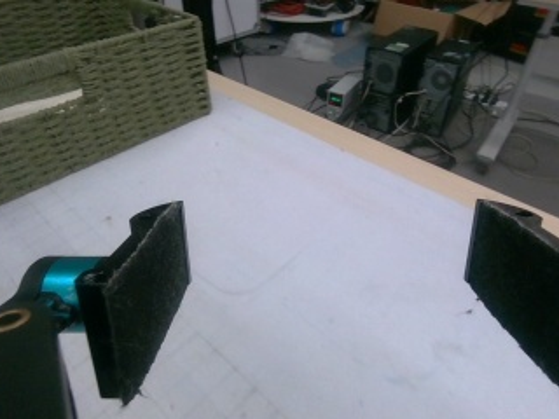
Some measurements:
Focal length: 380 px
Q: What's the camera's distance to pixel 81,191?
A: roughly 0.391 m
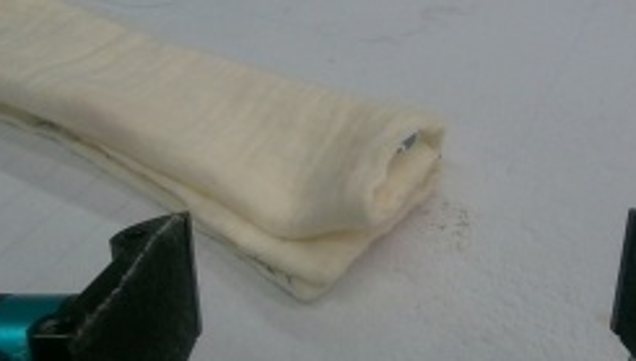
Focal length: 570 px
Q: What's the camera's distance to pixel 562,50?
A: roughly 0.271 m
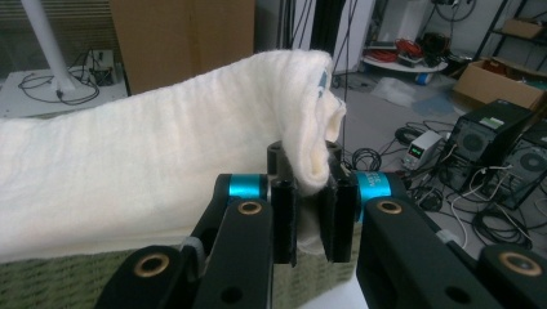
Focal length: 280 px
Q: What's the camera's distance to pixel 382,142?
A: roughly 1.736 m
